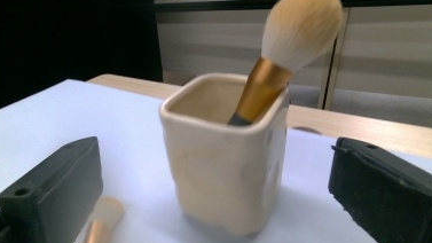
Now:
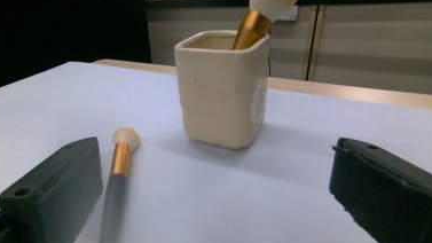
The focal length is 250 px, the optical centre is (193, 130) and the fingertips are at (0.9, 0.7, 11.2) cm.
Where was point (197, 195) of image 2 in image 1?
out of view
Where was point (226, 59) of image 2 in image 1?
[226, 139]
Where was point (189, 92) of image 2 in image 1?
[180, 166]
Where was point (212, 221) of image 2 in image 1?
out of view
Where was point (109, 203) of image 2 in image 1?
out of view
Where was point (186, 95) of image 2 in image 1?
[177, 170]
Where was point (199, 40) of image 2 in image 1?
[197, 89]
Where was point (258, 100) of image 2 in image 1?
[272, 178]
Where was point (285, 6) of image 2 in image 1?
[315, 53]
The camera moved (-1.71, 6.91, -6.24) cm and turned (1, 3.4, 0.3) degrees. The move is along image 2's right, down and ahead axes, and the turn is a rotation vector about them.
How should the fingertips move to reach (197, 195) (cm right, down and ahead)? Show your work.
Same point in image 1: out of view, so can't triangulate
Depth ≈ 22.1 cm
Right of the camera = (x - centre x) * depth / focal length = (197 - 193) * 22.1 / 250 = 0.4 cm
Down from the camera = (y - centre y) * depth / focal length = (195 - 130) * 22.1 / 250 = 5.7 cm
Offset = (right, down, depth) - fingertips = (0.4, 5.7, 22.1) - (0.9, 0.7, 11.2) = (-0.5, 5.0, 10.9) cm
Is that point where the fingertips would close? no
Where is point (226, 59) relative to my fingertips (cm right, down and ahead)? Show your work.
Same point in image 1: (226, 139)
Lens distortion: small
With the camera's turn undone = (226, 139) rotated by (-1, -3.4, -0.3) degrees = (211, 143)
Parallax in y = 143 - 59 = 84 px
Pixels from centre = 143 - 130 = 13 px
Depth = (focal length * move down - pixels from centre * move ahead) / parallax = (250 * 6.91 - 13 * (-6.24)) / 84 = (1727.5 - (-81.12)) / 84 = 1808.62 / 84 = 21.5 cm
Right of the camera = (x - centre x) * depth / focal length = (226 - 193) * 21.5 / 250 = 2.8 cm
Down from the camera = (y - centre y) * depth / focal length = (59 - 130) * 21.5 / 250 = -6.1 cm
Offset = (right, down, depth) - fingertips = (2.8, -6.1, 21.5) - (0.9, 0.7, 11.2) = (1.9, -6.8, 10.3) cm
Is that point where the fingertips would close? no
